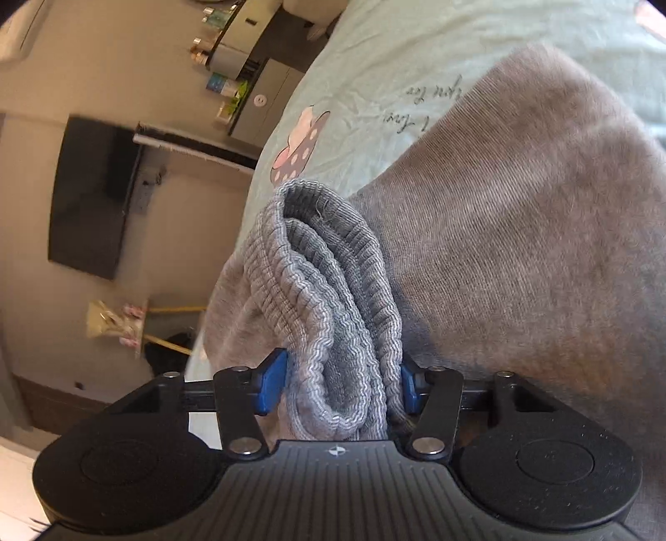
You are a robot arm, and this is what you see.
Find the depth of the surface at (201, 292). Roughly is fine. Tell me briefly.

6 feet.

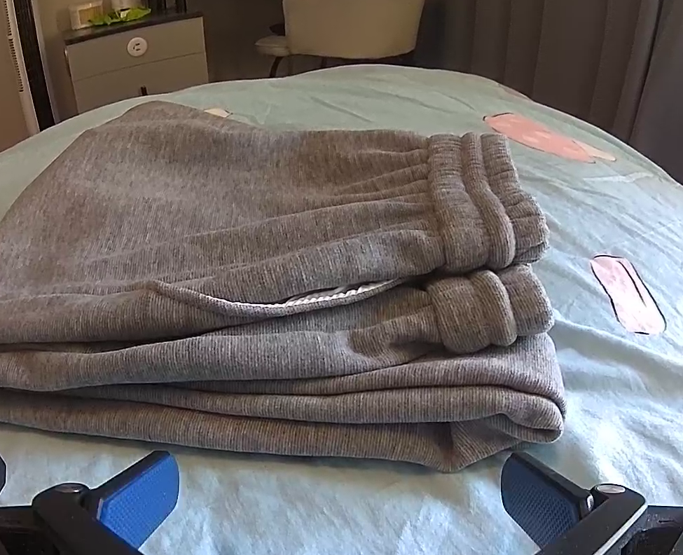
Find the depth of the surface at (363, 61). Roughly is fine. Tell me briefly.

5 feet.

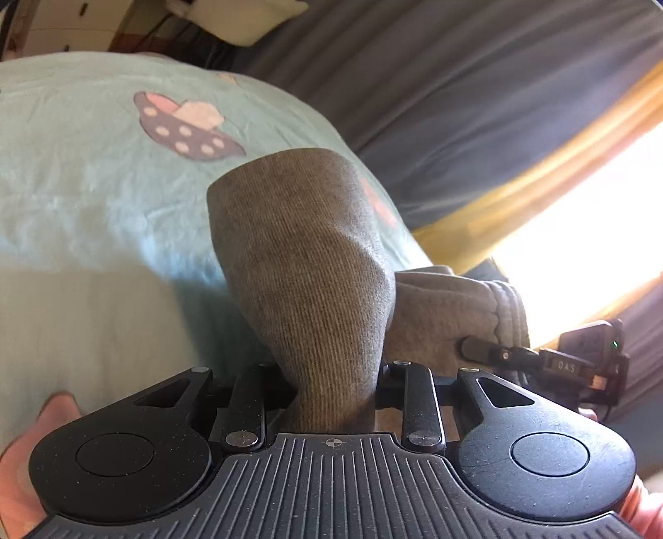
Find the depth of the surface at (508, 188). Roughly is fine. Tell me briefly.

4 feet.

